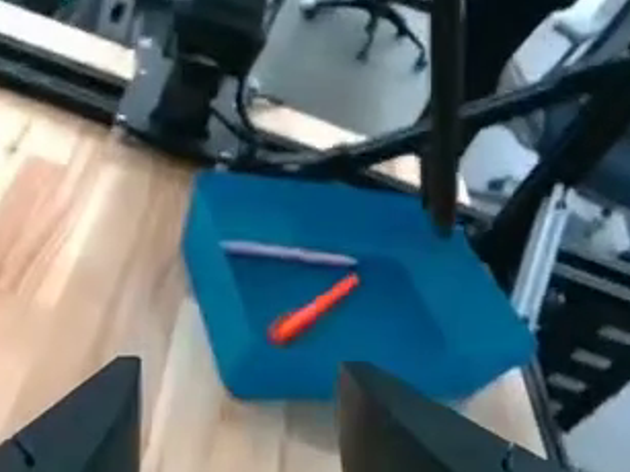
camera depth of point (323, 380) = 479 millimeters
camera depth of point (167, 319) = 496 millimeters
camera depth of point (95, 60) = 726 millimeters
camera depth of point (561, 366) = 836 millimeters
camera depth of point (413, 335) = 610 millimeters
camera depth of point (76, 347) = 437 millimeters
